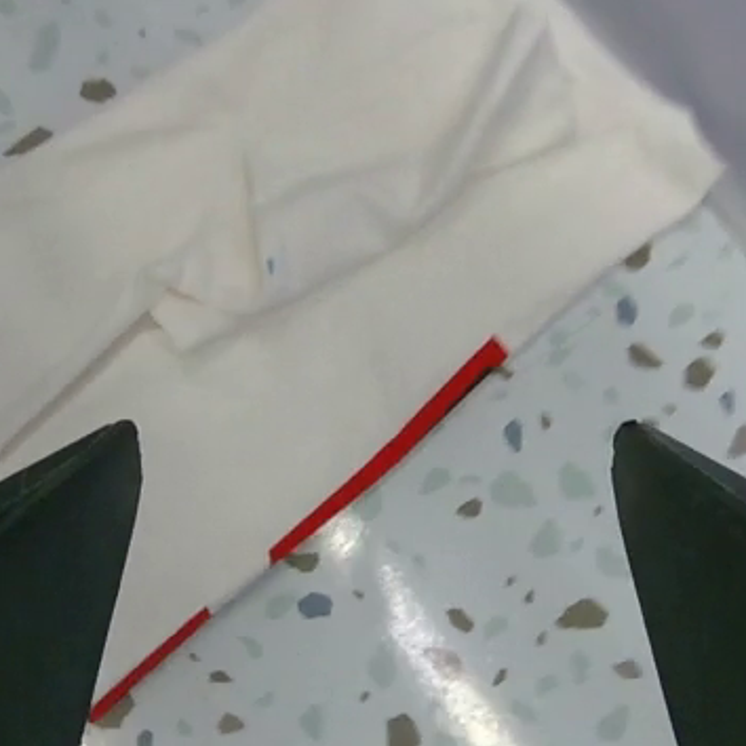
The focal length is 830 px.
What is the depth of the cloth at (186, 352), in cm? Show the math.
Physical size ~ 23.0 cm
Edge pixels: (41, 149), (302, 514)
Size in pixels = sqrt((302 - 41)**2 + (514 - 149)**2) = 449 px
Distance from the camera = focal length * physical size / size in pixels = 830 * 23.0 / 449 = 42.5 cm
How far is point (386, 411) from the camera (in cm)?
40.8
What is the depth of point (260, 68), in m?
0.451
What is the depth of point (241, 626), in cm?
37.9
